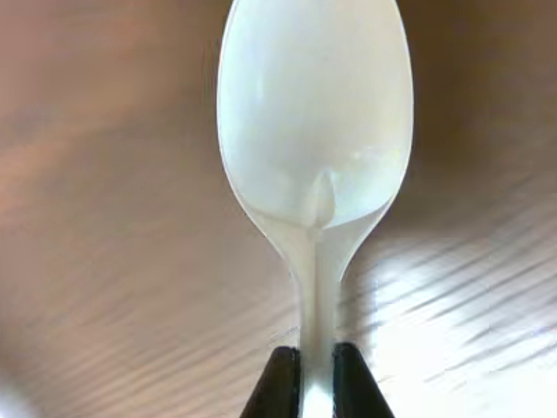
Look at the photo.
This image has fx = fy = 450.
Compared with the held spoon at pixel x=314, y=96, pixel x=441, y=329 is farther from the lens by 0.8 in.
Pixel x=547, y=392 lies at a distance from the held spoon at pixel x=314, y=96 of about 4.1 in.
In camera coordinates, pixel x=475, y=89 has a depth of 4.2 in.
